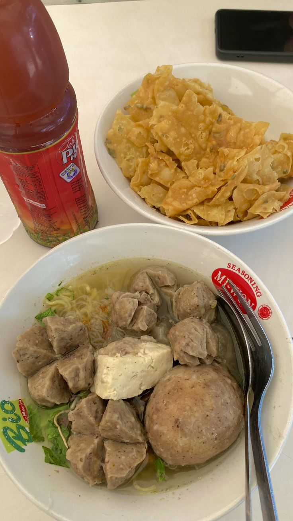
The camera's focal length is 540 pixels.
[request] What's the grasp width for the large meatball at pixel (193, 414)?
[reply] It's about 0.064 metres across.
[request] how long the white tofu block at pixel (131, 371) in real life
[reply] I'd guess 0.054 metres.
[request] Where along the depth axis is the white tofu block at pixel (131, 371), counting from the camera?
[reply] Around 0.339 metres.
